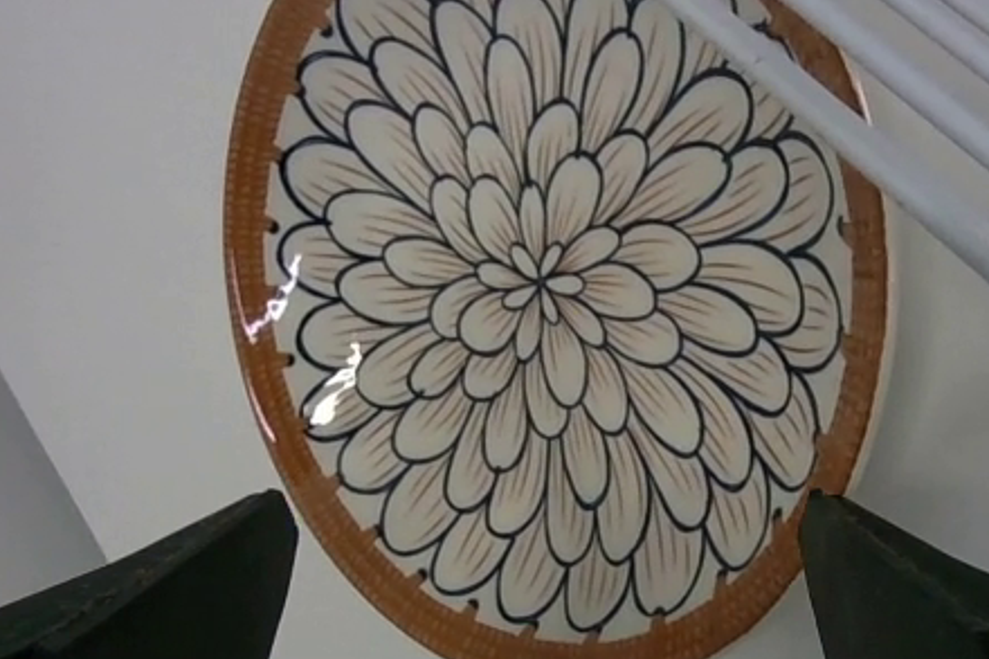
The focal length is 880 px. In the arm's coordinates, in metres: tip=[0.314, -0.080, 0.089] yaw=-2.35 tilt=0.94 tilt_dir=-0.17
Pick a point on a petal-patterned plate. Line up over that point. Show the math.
Petal-patterned plate: pixel (560, 291)
Going straight down, the gripper lands at: (741, 448)
Error right in the picture ≈ -0.054 m
Error up in the picture ≈ 0.036 m
Picture right, in the arm's axes = (cos(yaw), sin(yaw)) = (cos(-2.35), sin(-2.35)) = (-0.703, -0.711)
Picture up, in the arm's axes = (-sin(yaw), cos(yaw)) = (0.711, -0.703)
Move = error right * picture right + error up * picture up = -0.054 * (-0.703, -0.711) + 0.036 * (0.711, -0.703) = (0.064, 0.013) m
Goal = tip + move = (0.314, -0.080) + (0.064, 0.013) = (0.378, -0.067) m
Distance to move = sqrt(0.064^2 + 0.013^2) = 0.065 m
Already lined up (within 0.02 m)? 0.065 >= 0.02, so no
